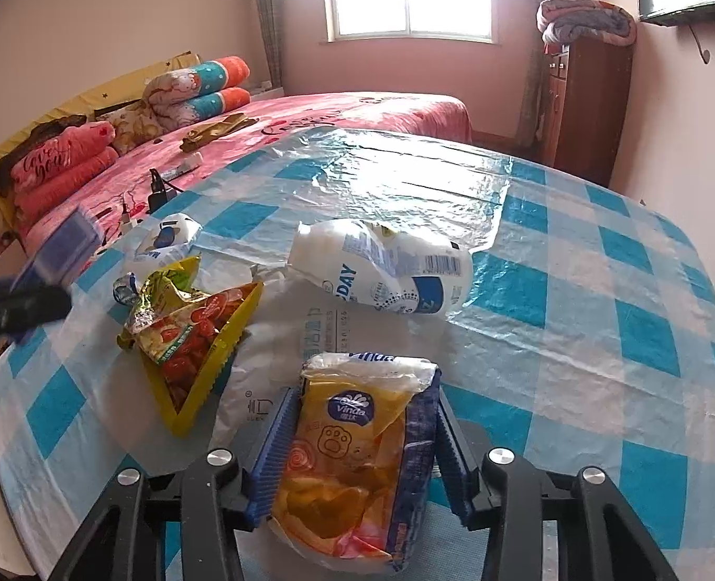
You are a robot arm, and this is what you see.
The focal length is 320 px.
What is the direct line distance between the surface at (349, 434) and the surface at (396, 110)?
About 113.9 centimetres
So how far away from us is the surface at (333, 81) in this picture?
About 247.9 centimetres
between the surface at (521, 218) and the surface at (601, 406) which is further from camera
The surface at (521, 218)
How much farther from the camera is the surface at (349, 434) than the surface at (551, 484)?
About 3.1 centimetres
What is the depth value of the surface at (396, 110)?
About 100.0 centimetres
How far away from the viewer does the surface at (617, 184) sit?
About 102.2 centimetres
